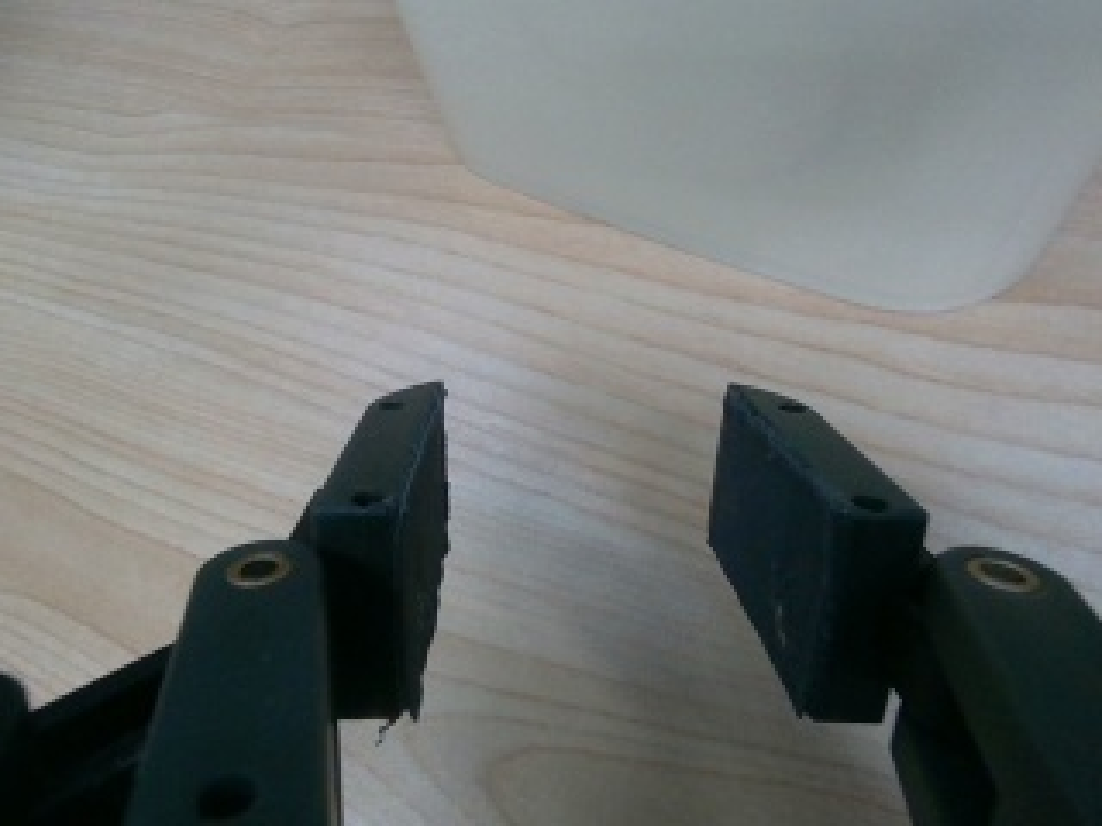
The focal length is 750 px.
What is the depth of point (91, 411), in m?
0.177
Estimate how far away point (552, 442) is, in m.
0.146
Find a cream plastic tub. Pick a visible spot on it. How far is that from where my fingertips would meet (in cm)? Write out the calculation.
Where the fingertips would meet: pixel (567, 456), depth ≈ 11.2 cm
Cream plastic tub: pixel (852, 146), depth ≈ 11.9 cm
Ahead = object depth - fingertip depth = 11.9 - 11.2 = 0.7 cm
Right of the fingertips ≈ 4.6 cm
Down from the fingertips ≈ -4.9 cm
Total distance = √(ahead² + right² + down²) = √(0.7² + 4.6² + (-4.9)²) = 6.8 cm
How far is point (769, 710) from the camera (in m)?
0.113
